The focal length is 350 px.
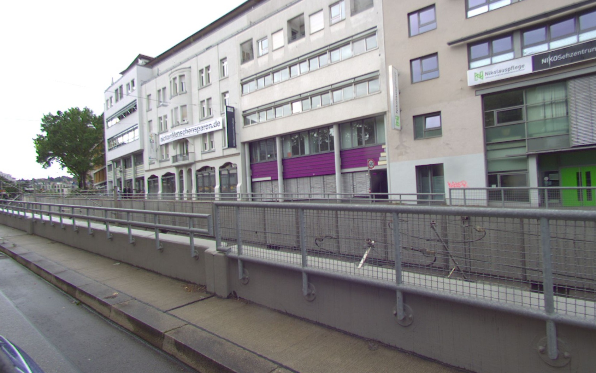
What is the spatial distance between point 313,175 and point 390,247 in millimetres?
18329

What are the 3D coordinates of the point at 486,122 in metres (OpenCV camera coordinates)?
(11.13, -3.68, 20.60)

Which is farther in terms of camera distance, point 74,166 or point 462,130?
point 74,166

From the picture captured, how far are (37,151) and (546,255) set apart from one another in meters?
94.4

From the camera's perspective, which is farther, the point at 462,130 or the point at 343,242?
the point at 462,130

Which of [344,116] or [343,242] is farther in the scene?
[344,116]

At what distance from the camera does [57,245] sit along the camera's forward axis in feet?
29.6

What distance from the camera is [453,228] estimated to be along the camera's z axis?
1024 centimetres

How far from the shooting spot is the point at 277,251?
51.5ft

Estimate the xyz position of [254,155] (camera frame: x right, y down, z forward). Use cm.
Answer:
(-433, -306, 3555)

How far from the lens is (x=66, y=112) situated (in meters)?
79.9

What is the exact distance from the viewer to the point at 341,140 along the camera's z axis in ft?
92.0

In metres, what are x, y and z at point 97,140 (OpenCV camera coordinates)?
(-39.84, -8.98, 70.93)

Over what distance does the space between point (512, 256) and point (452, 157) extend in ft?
43.8

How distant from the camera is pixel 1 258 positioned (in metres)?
8.18

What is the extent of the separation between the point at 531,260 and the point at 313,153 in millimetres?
22247

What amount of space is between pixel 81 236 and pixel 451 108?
2051 centimetres

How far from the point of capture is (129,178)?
54.9 meters

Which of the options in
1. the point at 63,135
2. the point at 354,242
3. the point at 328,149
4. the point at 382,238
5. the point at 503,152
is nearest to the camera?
the point at 382,238

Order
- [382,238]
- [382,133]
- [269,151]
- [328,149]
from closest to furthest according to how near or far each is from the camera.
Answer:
[382,238]
[382,133]
[328,149]
[269,151]

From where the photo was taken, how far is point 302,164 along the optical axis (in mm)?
30462

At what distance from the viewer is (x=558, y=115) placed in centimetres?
1857

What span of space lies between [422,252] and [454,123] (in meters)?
13.4
